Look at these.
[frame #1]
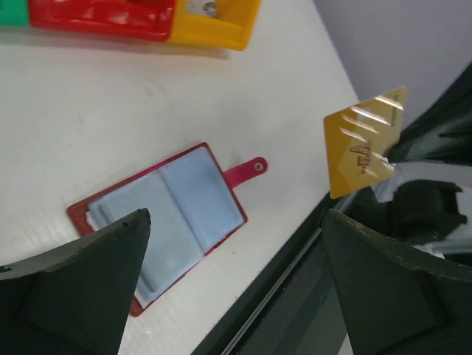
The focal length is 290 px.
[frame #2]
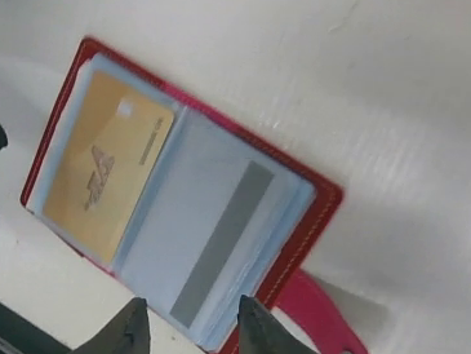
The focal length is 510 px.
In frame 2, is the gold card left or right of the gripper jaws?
left
